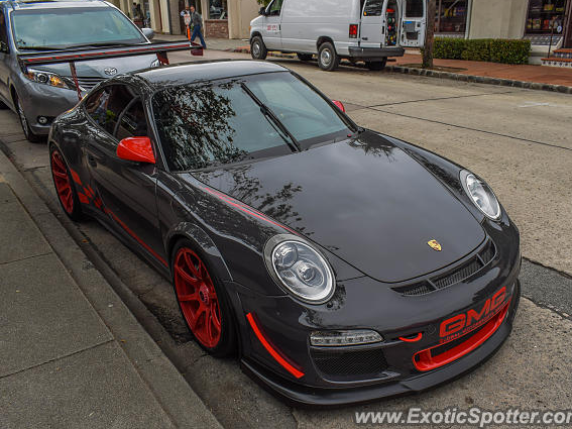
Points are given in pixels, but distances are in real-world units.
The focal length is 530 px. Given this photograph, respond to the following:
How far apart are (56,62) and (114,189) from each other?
6.48 ft

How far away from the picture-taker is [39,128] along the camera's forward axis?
731cm

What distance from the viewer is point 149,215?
11.1 ft

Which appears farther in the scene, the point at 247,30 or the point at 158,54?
the point at 247,30

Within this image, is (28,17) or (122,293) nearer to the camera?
(122,293)

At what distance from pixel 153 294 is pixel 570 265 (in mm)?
3055

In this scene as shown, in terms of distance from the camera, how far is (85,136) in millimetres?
4324

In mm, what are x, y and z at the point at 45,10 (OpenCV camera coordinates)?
(-3715, -3152, 8055)

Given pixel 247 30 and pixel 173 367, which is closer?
pixel 173 367

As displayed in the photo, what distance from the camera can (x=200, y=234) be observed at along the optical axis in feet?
9.17

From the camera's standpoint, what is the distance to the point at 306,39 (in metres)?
16.3

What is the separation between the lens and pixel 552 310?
11.0ft

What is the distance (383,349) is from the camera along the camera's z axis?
234 centimetres

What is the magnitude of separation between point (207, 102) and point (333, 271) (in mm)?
1710

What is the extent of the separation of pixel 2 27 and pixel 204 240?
7542 mm

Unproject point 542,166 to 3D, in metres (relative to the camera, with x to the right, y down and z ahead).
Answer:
(3.01, -0.57, 6.25)

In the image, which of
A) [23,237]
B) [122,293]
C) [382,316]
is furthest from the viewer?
[23,237]

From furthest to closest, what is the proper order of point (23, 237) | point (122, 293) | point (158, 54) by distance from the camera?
1. point (158, 54)
2. point (23, 237)
3. point (122, 293)

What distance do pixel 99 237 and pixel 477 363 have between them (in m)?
3.48

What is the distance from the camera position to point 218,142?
3.41 m

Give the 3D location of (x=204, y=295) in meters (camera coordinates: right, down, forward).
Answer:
(-0.46, 0.45, 2.92)

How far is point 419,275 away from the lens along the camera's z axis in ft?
8.19

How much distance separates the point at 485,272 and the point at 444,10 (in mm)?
19880
